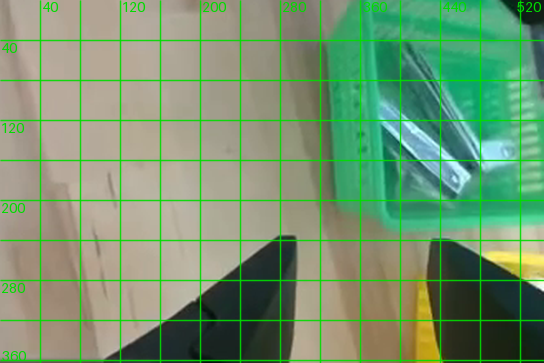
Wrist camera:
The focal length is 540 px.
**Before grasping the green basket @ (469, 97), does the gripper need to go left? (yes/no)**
no

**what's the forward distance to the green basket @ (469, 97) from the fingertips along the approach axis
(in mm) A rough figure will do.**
That'd be 214 mm.

